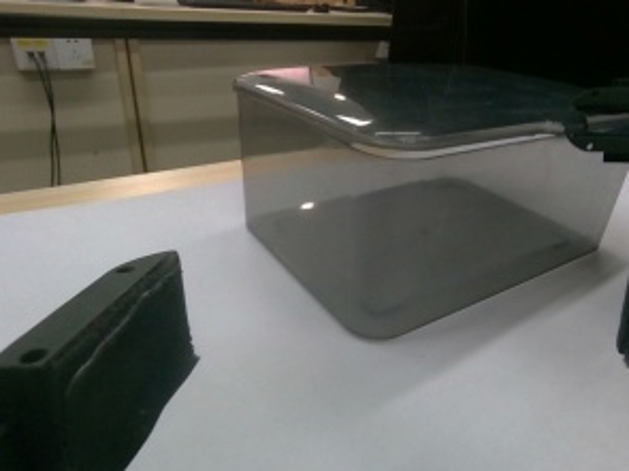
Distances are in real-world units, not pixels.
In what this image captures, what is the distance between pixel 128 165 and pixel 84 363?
4.999ft

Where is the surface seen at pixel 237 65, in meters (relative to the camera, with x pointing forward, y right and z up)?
(1.523, -0.243, 0.550)

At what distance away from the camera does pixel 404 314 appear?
0.758 ft

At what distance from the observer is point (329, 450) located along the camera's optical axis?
0.182 metres

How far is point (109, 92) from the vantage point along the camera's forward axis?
4.427 ft

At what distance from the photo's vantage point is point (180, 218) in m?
0.348

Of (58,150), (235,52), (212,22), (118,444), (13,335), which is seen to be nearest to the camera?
(118,444)

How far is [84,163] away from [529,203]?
1.399 metres

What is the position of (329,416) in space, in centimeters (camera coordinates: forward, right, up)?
(19.6, 0.7, -7.7)

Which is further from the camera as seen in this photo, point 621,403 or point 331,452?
point 621,403

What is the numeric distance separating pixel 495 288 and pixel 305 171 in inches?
5.23

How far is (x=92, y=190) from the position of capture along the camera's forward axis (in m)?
0.442

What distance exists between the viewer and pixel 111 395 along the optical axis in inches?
2.73

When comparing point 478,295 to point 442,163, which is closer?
point 442,163

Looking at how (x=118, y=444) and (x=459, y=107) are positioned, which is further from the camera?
(x=459, y=107)

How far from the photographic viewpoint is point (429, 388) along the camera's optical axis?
20.9 centimetres

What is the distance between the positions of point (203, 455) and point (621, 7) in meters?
1.378

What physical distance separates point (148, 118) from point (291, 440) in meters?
1.426

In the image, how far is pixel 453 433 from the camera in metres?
0.188

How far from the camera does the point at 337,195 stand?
0.219 metres

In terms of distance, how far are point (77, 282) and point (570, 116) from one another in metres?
0.295

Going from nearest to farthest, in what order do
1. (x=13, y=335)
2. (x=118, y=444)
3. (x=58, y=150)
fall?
(x=118, y=444) < (x=13, y=335) < (x=58, y=150)

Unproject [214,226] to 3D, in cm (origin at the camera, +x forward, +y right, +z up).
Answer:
(33.9, -7.1, 0.6)
